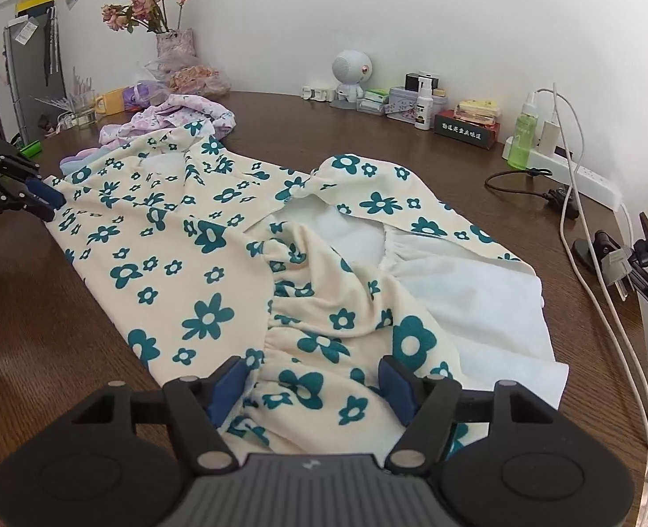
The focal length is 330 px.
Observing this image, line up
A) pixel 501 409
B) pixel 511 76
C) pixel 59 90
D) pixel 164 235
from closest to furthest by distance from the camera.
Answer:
pixel 501 409 < pixel 164 235 < pixel 511 76 < pixel 59 90

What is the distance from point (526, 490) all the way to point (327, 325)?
14.2 centimetres

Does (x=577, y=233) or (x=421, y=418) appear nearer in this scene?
(x=421, y=418)

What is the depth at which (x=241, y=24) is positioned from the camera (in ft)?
2.461

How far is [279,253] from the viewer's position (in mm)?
207

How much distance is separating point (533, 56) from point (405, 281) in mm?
545

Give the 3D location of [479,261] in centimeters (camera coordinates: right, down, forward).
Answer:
(11.7, -0.3, 23.0)

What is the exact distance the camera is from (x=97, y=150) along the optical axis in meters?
0.460

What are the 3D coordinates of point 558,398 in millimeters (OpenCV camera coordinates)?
(129, 71, 136)

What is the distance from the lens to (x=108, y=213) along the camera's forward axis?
27.9 cm

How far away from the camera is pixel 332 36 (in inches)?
25.10

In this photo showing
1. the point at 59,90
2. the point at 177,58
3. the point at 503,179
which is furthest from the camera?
the point at 59,90

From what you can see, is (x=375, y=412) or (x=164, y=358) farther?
(x=164, y=358)

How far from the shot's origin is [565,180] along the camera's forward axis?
40.3 cm

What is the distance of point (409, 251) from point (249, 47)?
0.863m

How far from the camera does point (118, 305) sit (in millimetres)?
187

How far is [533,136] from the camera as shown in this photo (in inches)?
15.87

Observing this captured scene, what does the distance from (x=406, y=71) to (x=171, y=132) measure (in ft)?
1.582

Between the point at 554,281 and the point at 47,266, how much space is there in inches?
18.10

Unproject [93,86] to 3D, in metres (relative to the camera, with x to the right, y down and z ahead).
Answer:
(-1.563, -1.261, 1.623)

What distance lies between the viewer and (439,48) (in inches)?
20.56

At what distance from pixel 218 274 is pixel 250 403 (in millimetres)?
98

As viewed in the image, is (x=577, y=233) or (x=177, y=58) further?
(x=177, y=58)
